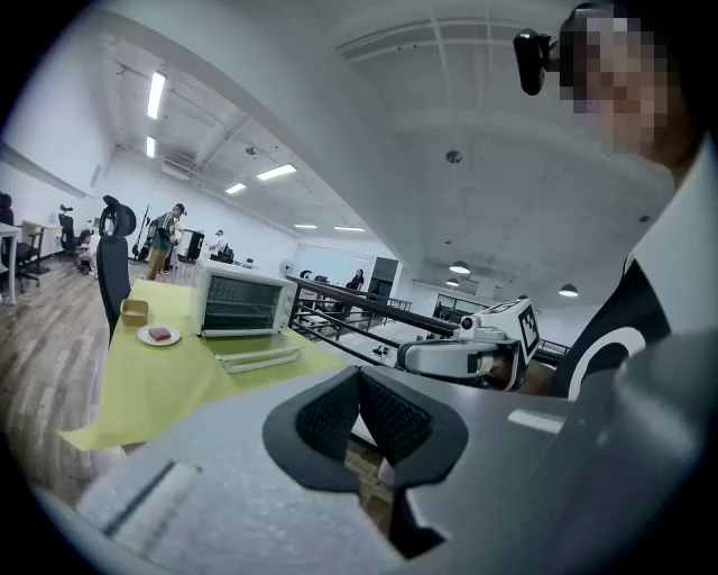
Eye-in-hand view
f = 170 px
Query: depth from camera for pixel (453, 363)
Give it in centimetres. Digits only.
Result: 13.4
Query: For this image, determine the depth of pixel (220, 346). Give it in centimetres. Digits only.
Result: 50.4
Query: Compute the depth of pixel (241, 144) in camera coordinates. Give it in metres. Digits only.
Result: 2.494
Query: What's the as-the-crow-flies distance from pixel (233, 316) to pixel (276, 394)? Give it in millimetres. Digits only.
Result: 747
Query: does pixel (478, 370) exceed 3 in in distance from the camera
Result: yes
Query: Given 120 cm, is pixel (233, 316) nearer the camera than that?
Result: yes
